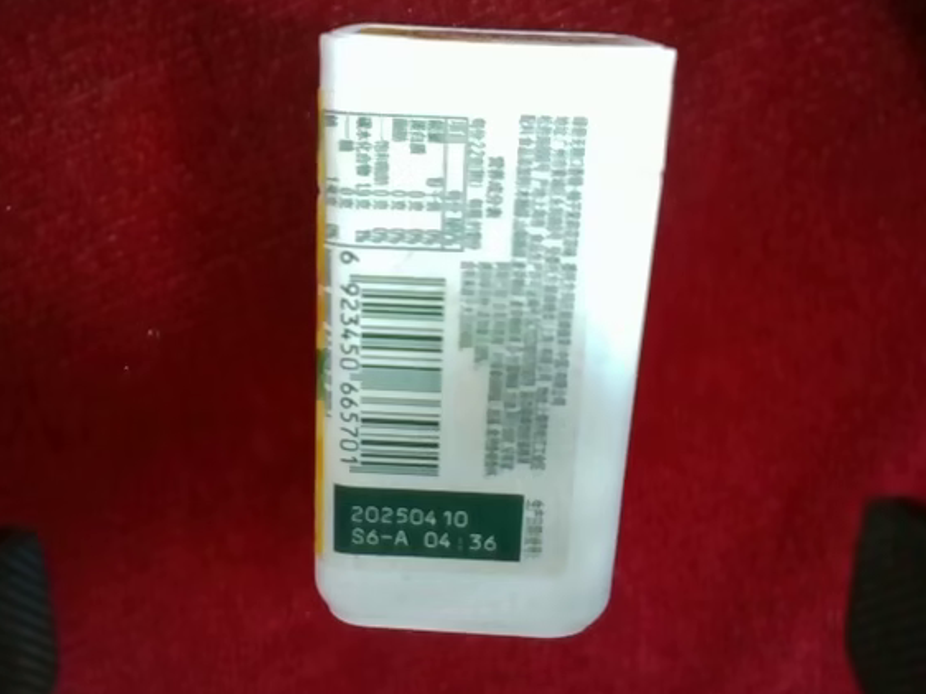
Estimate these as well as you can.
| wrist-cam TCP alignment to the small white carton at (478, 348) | Right: 0 in; up: 1 in |
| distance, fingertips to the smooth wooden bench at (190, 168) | Not visible |
